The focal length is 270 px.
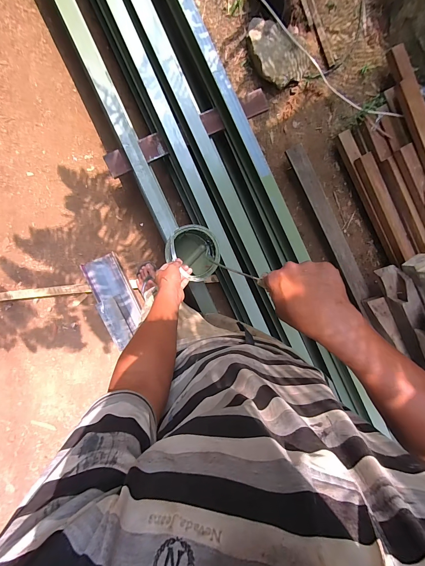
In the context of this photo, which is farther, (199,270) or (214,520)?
(199,270)

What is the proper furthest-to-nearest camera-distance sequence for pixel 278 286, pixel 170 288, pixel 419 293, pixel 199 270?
1. pixel 419 293
2. pixel 199 270
3. pixel 170 288
4. pixel 278 286

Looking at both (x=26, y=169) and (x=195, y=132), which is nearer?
(x=195, y=132)

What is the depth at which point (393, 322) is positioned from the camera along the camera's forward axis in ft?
4.31

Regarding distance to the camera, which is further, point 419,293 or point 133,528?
point 419,293

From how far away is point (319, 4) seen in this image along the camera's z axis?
1.38 metres

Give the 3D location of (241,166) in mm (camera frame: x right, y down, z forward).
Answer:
(121, -482, 1103)

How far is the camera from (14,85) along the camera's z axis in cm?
122.4

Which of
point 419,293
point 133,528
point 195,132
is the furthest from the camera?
point 419,293

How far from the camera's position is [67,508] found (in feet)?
0.61

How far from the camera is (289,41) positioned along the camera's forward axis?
1.28m

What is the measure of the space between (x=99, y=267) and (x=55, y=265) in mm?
252

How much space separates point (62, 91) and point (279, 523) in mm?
1676

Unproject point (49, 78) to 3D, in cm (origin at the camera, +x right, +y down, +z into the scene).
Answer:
(-75.6, -94.9, 124.3)

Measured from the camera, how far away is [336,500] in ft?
0.56

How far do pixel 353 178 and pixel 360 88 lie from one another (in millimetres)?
479

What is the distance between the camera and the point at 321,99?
1406 millimetres

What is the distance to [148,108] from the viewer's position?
3.342 feet

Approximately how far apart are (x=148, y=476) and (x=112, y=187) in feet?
4.33

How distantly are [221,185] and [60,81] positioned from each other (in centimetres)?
96.6

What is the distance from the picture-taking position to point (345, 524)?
157mm

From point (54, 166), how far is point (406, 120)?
1659mm

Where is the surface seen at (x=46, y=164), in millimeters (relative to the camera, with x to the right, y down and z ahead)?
(-772, -552, 1247)
